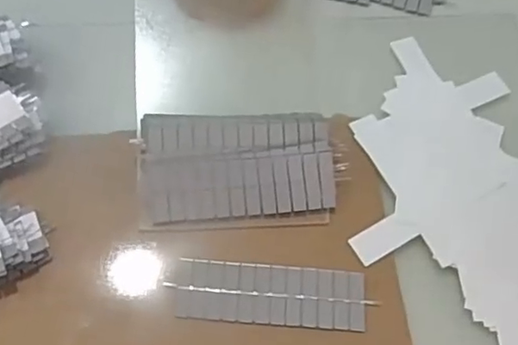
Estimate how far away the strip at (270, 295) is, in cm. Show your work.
Opposite edges: (163, 285), (376, 301)
Actual size ~ 14.2 cm
Apparent size = sqrt((376 - 163)**2 + (301 - 285)**2) = 214 px
Focal length ~ 580 px
Depth = focal length * actual size / apparent size = 580 * 14.2 / 214 = 38.5 cm
